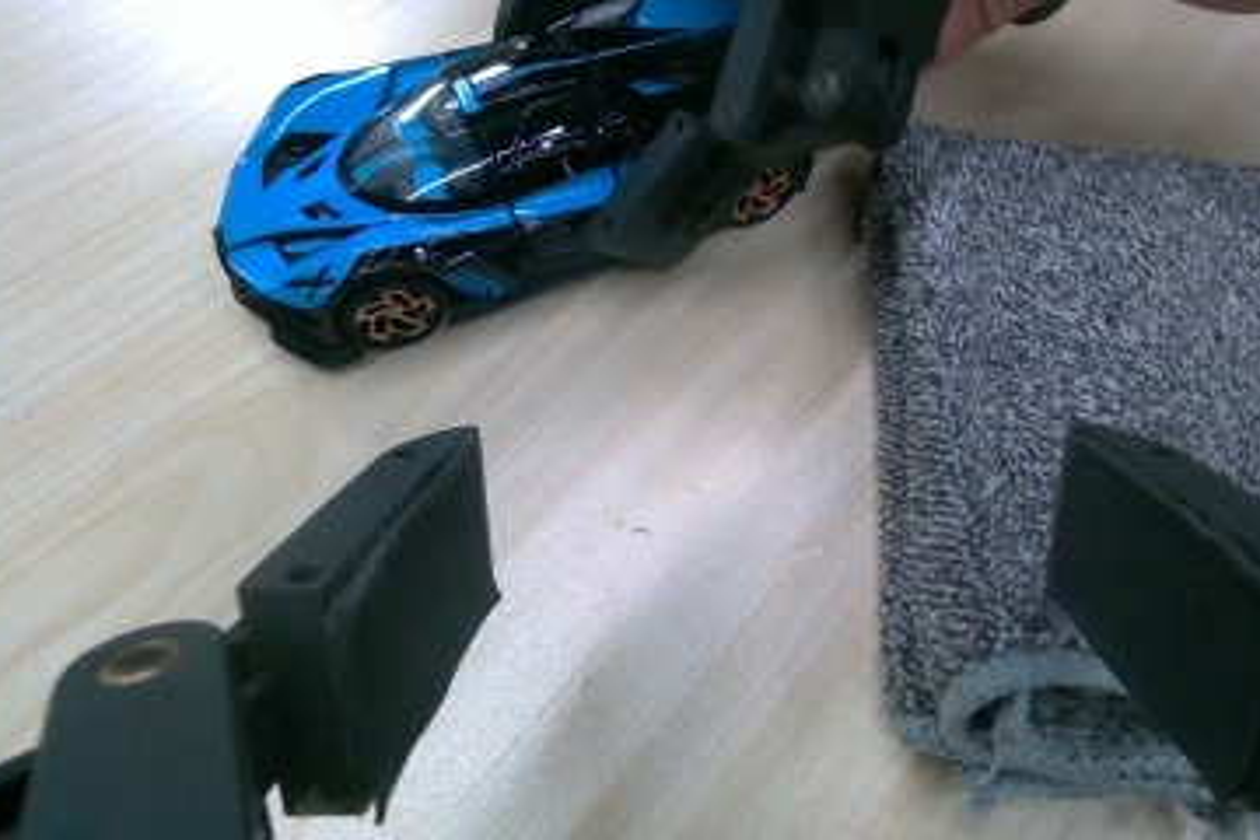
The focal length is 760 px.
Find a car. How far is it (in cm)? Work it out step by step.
Position in the image: (432, 166)
Opposite edges: (447, 53), (524, 297)
Span in pixels = √((524 − 447)² + (297 − 53)²) = 256 px
True span ≈ 6.1 cm
Distance from the camera = focal length × true span ÷ span in pixels = 760 × 6.1 ÷ 256 = 18.1 cm
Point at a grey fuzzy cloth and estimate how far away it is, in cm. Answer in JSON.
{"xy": [1107, 288], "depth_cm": 16.5}
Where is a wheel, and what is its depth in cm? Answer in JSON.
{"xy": [393, 309], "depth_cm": 16.6}
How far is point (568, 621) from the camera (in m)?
0.148
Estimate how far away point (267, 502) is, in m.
0.157
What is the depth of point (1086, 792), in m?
0.129
